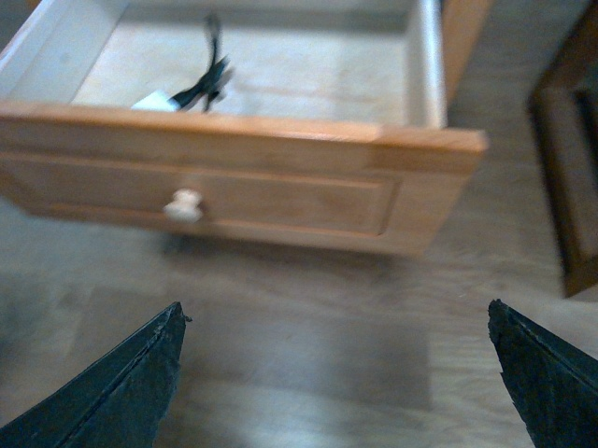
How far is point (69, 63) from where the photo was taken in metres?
0.356

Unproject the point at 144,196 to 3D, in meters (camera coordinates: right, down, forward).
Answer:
(-0.115, -0.024, 0.275)

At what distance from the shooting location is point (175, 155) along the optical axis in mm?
226

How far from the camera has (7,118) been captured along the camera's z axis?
0.220 meters

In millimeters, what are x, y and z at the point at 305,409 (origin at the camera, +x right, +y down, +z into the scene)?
(8, 247, 505)

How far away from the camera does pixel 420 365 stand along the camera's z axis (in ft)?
1.714

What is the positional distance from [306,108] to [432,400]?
419 mm

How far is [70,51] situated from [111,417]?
401mm

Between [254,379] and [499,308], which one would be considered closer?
[499,308]

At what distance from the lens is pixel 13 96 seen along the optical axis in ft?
0.971

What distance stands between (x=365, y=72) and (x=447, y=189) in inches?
7.30

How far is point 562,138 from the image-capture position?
0.613 m

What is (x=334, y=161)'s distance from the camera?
212 mm

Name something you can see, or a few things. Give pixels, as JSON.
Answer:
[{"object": "charger", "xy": [154, 100]}]

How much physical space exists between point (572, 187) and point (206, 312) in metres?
0.598

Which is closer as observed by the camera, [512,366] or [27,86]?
[512,366]

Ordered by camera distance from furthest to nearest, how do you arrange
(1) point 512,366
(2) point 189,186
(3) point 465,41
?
(3) point 465,41
(2) point 189,186
(1) point 512,366

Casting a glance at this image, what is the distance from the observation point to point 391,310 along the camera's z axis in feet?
1.830
